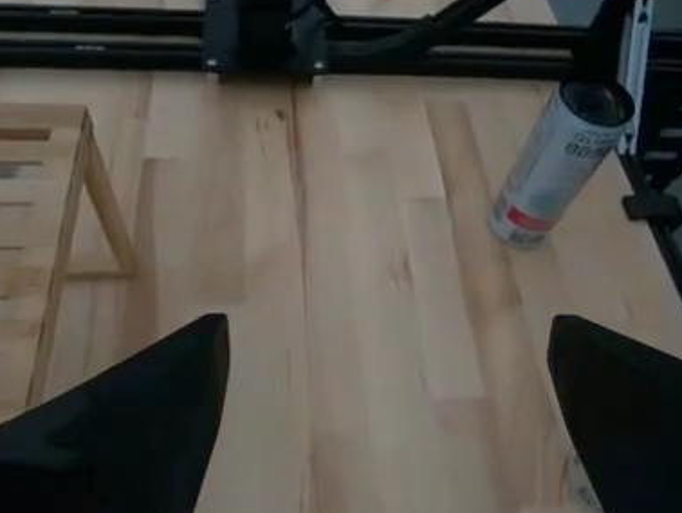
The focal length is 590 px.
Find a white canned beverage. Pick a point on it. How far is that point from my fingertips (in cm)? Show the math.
Where the fingertips would meet: at (400, 348), depth ≈ 11.0 cm
White canned beverage: at (578, 132), depth ≈ 40.3 cm
Ahead = object depth - fingertip depth = 40.3 - 11.0 = 29.3 cm
Right of the fingertips ≈ 15.0 cm
Down from the fingertips ≈ -9.7 cm
Distance = √(ahead² + right² + down²) = √(29.3² + 15.0² + (-9.7)²) = 34.3 cm
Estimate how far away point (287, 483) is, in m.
0.393
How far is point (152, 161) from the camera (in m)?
0.529
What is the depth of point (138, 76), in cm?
58.4
